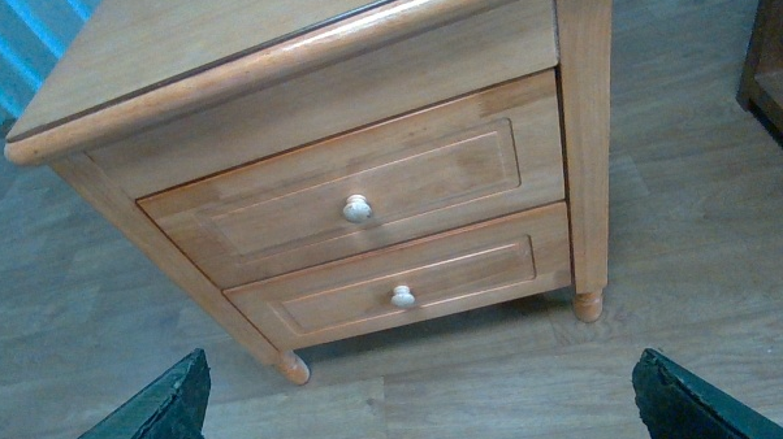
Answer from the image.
Q1. Tell me whether the pale round knob at 357,209 sits left of the fingers.
[A] No
[B] Yes
A1. [B]

Q2. what's the forward distance to the pale round knob at 357,209 from the fingertips along the tool axis
[A] 61.3cm
[B] 33.4cm
A2. [B]

